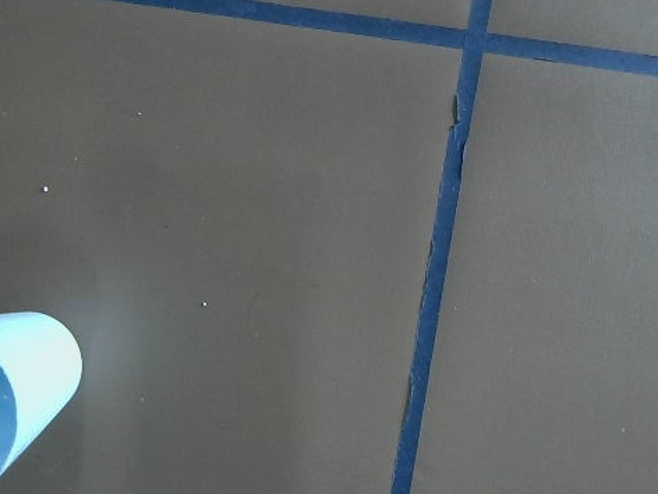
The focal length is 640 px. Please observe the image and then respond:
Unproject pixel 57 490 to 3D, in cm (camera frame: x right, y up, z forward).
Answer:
(-15.0, -13.4, 36.3)

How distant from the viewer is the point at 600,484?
34.4 cm

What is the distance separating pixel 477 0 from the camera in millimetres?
325

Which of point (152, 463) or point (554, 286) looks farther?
point (152, 463)

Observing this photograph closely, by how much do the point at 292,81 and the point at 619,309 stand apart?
0.681ft

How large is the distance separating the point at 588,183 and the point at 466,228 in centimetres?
6.6

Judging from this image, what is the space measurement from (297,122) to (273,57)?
0.117 feet

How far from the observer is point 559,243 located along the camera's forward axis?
1.095ft

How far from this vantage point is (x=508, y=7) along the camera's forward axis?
1.065ft

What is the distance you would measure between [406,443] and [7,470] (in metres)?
0.222

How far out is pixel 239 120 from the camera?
339 millimetres

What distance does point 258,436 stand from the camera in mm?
353

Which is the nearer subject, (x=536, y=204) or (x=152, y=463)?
(x=536, y=204)

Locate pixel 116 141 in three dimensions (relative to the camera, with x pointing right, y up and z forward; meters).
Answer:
(-0.114, 0.056, 0.344)

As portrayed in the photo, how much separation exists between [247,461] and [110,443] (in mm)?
76

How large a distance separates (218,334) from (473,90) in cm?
18.6

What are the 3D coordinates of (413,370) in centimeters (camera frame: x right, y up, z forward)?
(4.5, -6.5, 34.5)

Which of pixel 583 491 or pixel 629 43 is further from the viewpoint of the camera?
pixel 583 491

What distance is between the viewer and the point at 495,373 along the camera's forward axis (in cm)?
34.2

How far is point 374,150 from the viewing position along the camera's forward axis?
1.101ft

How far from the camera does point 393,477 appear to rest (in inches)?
13.80
